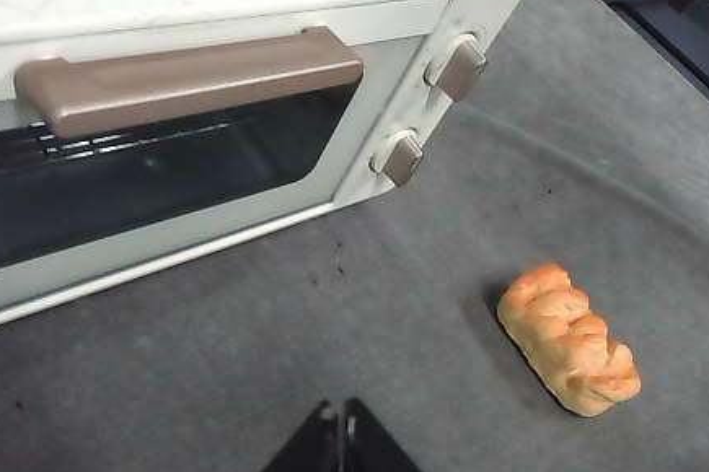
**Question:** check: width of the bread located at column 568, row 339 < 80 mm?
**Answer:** yes

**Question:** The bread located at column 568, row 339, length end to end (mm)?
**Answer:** 103 mm

